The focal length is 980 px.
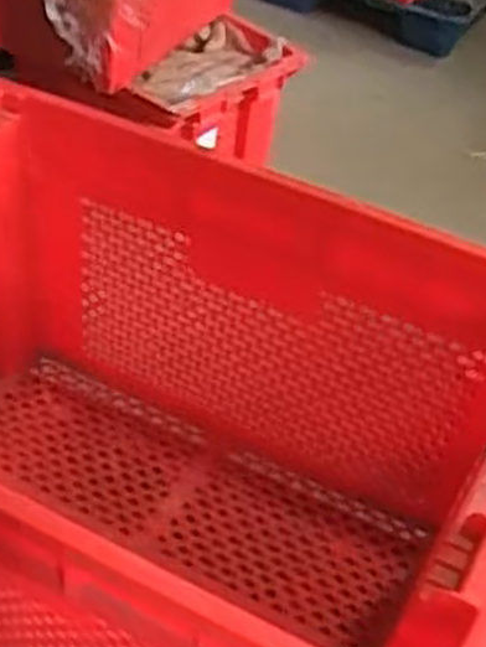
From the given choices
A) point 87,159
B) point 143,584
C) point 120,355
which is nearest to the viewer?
point 143,584

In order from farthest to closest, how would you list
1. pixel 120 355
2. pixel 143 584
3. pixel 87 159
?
pixel 120 355
pixel 87 159
pixel 143 584

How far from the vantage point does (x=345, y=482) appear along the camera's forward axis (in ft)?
3.477

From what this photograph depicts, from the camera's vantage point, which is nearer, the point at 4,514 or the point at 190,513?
the point at 4,514

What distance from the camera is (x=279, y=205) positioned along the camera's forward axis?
3.042 ft

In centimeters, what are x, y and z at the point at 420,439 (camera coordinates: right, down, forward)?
(17.3, 11.5, 98.2)

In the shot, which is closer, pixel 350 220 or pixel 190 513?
pixel 350 220

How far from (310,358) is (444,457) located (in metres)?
0.161

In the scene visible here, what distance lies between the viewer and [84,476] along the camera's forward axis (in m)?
1.032

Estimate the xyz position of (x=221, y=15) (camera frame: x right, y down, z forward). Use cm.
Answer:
(-6.7, -83.8, 278.3)

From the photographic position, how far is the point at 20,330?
1.095 m

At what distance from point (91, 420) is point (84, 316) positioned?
11.8 centimetres

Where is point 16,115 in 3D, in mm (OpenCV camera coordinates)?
(-223, -203, 969)

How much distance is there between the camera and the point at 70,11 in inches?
84.54

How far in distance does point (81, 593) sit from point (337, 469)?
0.493 metres

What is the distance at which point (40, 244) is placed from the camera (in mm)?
1047

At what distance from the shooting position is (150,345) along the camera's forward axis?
108.6 cm

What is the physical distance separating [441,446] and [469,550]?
0.349 m

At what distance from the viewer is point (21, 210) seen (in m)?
1.014

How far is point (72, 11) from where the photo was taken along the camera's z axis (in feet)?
7.025

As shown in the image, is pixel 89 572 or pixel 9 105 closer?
pixel 89 572

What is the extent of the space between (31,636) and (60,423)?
1.206ft

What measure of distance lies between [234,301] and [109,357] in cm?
20.3
